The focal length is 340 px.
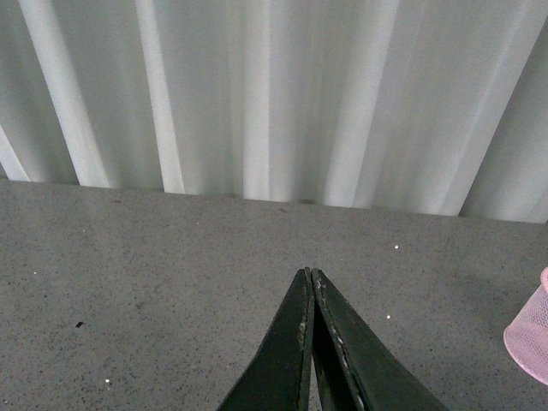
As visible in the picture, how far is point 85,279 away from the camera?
431mm

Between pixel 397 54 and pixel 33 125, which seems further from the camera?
pixel 33 125

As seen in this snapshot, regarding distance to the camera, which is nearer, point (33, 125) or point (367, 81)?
point (367, 81)

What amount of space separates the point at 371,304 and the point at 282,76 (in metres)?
0.33

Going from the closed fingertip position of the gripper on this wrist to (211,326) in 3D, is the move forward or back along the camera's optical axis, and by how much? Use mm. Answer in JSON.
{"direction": "forward", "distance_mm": 279}

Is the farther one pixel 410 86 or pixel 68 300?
pixel 410 86

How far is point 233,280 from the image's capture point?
1.451 ft

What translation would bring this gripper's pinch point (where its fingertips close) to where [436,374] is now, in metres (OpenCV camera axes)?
(0.158, 0.147, 0.245)

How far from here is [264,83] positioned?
1.566ft

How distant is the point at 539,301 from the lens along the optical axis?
1.127ft

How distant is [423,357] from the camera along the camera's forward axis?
0.36m

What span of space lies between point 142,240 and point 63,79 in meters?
0.27

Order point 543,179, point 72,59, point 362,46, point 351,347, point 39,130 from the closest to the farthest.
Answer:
point 351,347 → point 362,46 → point 72,59 → point 543,179 → point 39,130

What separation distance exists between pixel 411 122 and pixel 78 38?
1.715ft

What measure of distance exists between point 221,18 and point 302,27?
0.12 metres

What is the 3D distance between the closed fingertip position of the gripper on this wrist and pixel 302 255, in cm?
39.2

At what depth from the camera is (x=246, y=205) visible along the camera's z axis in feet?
1.94

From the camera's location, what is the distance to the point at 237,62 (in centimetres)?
51.2

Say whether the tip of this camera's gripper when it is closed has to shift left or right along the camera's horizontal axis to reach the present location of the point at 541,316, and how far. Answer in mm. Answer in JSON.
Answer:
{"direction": "right", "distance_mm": 259}

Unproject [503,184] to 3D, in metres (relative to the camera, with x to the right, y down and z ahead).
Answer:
(0.399, -0.045, 0.588)

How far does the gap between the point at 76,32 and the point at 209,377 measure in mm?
493

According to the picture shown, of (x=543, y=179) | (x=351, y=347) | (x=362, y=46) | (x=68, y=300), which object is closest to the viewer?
(x=351, y=347)

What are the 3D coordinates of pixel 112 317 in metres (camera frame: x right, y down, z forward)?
(-0.183, 0.121, 0.385)

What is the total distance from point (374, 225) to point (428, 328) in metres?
0.20

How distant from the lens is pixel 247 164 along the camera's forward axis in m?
0.58

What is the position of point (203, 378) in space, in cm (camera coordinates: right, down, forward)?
(-6.8, 16.3, 32.9)

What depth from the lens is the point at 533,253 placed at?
529 millimetres
